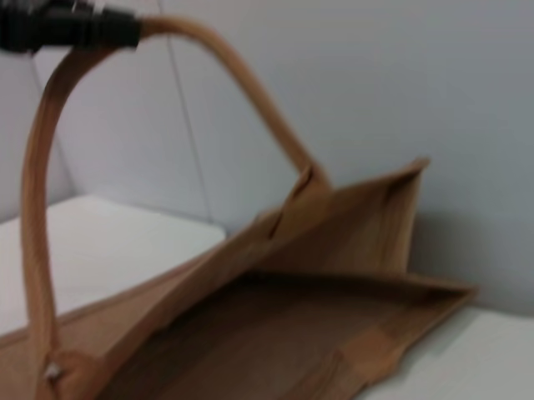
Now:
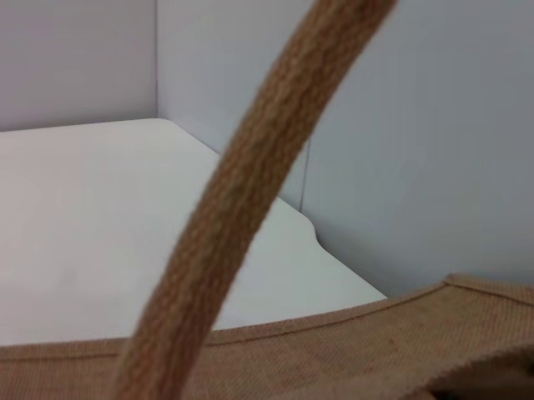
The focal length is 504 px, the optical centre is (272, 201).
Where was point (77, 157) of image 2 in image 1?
[10, 241]
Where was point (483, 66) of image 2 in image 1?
[283, 56]
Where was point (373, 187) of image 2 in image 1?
[252, 174]
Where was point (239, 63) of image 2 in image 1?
[128, 120]
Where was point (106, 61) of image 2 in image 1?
[17, 157]
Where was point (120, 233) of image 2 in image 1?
[60, 278]
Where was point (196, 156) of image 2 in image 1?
[117, 209]
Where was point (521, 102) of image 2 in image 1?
[312, 71]
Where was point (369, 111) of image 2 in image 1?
[229, 117]
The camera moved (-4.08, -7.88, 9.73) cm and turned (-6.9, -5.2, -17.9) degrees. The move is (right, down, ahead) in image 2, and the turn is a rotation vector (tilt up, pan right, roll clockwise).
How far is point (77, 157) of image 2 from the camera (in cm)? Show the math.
Same point in image 1: (10, 241)
Lens distortion: small
With the camera's turn undone = (10, 241) rotated by (6.9, 5.2, 17.9) degrees = (73, 108)
Shift in y = 108 − 157 = -49 px
Pixels from centre = 108 − 201 = -93 px
Depth = (focal length × move down − pixels from centre × move ahead) / shift = (504 × (-7.88) − (-93) × 9.73) / (-49) = (-3971.52 − (-904.89)) / (-49) = -3066.63 / (-49) = 62.6 cm
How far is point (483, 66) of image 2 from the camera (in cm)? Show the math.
Same point in image 1: (283, 56)
Lens distortion: small
With the camera's turn undone = (283, 56) rotated by (6.9, 5.2, 17.9) degrees = (386, 5)
Shift in x = 386 − 483 = -97 px
Pixels from centre = 386 − 272 = 114 px
Depth = (focal length × move right − pixels from centre × move ahead) / shift = (504 × (-4.08) − 114 × 9.73) / (-97) = (-2056.32 − 1109.22) / (-97) = -3165.54 / (-97) = 32.6 cm
